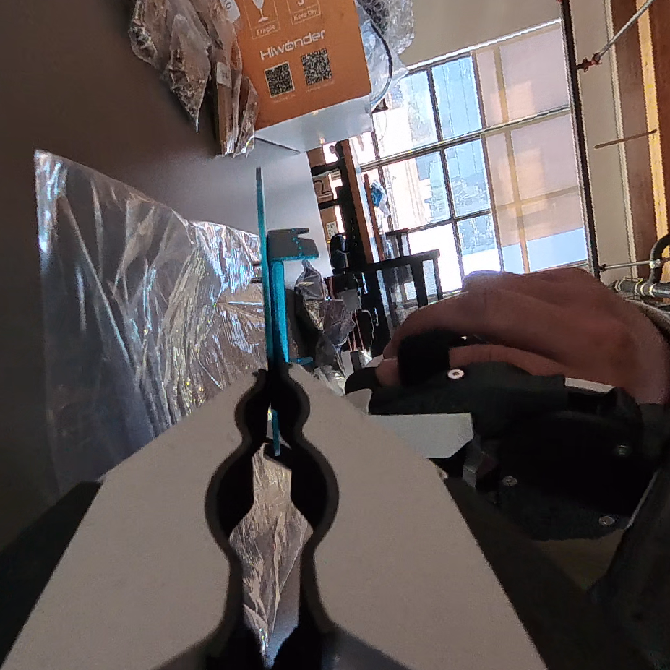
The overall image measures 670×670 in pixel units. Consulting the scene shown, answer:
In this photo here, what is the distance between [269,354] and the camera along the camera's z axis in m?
0.136

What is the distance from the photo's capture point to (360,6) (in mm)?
567

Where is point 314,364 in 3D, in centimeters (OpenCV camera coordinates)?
(-1.8, 2.9, 47.2)

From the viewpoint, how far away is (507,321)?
25.6 cm

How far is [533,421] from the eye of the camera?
0.217 metres

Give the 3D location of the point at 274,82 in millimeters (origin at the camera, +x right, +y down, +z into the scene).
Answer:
(-41, -154, 398)

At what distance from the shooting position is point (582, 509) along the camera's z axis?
237 millimetres

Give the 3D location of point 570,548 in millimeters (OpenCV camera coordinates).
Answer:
(121, 113, 300)

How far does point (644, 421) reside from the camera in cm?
21.4

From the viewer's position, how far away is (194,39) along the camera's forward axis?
0.952 ft

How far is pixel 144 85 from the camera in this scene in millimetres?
247

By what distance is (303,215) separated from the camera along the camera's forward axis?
638 mm
